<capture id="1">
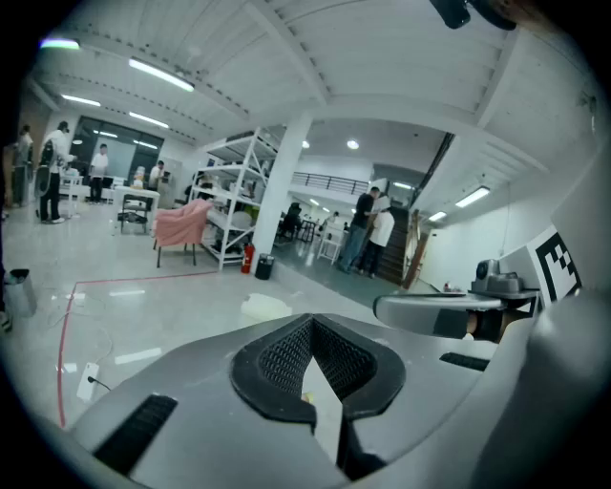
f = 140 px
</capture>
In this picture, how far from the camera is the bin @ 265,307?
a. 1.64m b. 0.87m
b
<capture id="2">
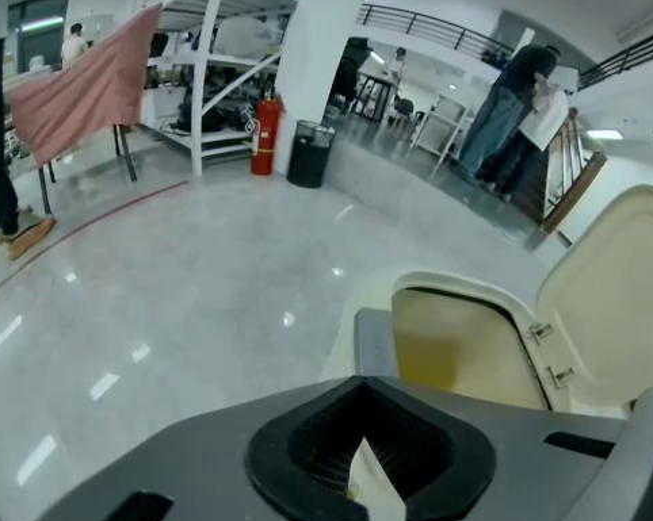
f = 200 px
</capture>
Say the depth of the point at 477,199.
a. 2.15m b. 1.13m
b
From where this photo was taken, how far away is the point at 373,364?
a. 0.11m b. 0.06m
a
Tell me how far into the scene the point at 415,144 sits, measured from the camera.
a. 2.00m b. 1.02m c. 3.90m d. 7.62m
a
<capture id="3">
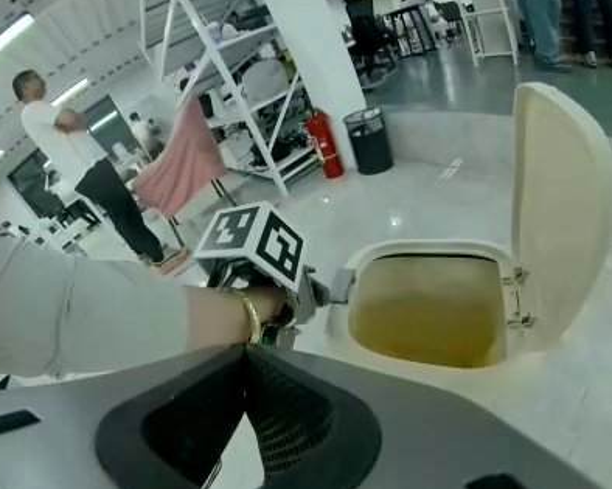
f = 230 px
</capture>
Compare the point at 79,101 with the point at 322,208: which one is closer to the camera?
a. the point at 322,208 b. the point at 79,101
a
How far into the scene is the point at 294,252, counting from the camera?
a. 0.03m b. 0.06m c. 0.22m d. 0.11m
c
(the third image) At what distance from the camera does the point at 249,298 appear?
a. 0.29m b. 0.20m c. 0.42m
b
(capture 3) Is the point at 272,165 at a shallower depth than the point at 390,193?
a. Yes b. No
b
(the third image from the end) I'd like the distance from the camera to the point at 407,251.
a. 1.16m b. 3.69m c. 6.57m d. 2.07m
b
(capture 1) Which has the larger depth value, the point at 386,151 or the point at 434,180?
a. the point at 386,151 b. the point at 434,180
a
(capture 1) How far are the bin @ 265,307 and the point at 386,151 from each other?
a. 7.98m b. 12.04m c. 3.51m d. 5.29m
a
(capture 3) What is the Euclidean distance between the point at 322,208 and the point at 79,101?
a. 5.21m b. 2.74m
a
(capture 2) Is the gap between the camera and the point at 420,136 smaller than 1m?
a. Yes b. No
b
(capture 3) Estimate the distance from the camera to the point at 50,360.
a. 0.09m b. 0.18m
a
